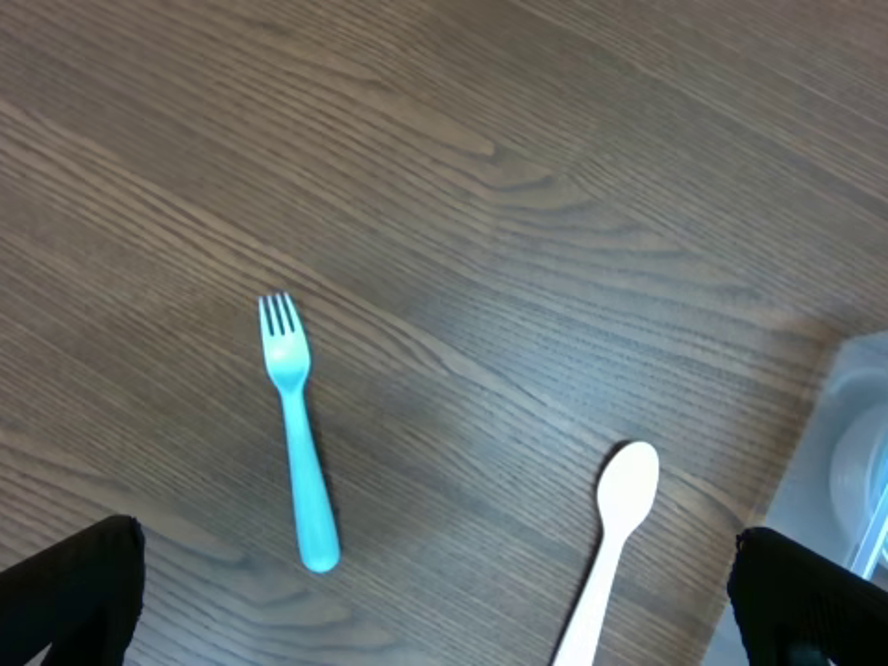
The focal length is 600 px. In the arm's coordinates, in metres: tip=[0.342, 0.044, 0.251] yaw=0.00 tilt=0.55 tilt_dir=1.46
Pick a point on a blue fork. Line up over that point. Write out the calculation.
Blue fork: at (282, 332)
Where the gripper would land: (411, 432)
Gap right in the picture ≈ -0.074 m
Gap up in the picture ≈ 0.058 m
Picture right, in the arm's axes = (cos(yaw), sin(yaw)) = (cos(0.00), sin(0.00)) = (1.000, 0.000)
Picture up, in the arm's axes = (-sin(yaw), cos(yaw)) = (0.000, 1.000)
Move = gap right · picture right + gap up · picture up = -0.074 · (1.000, 0.000) + 0.058 · (0.000, 1.000) = (-0.074, 0.058) m
Goal = tip + move = (0.342, 0.044) + (-0.074, 0.058) = (0.268, 0.102) m
Length of the move = √((-0.074)² + 0.058²) = 0.094 m
Lined up already (within 0.02 m)? 0.094 ≥ 0.02, so no
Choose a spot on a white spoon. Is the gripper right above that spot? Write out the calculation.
White spoon: at (628, 483)
Where the gripper would land: (411, 432)
Gap right in the picture ≈ 0.125 m
Gap up in the picture ≈ -0.028 m
Picture right, in the arm's axes = (cos(yaw), sin(yaw)) = (cos(0.00), sin(0.00)) = (1.000, 0.000)
Picture up, in the arm's axes = (-sin(yaw), cos(yaw)) = (0.000, 1.000)
Move = gap right · picture right + gap up · picture up = 0.125 · (1.000, 0.000) + (-0.028) · (0.000, 1.000) = (0.125, -0.028) m
Goal = tip + move = (0.342, 0.044) + (0.125, -0.028) = (0.467, 0.016) m
Length of the move = √(0.125² + (-0.028)²) = 0.128 m
Lined up (within 0.02 m)? 0.128 ≥ 0.02, so no
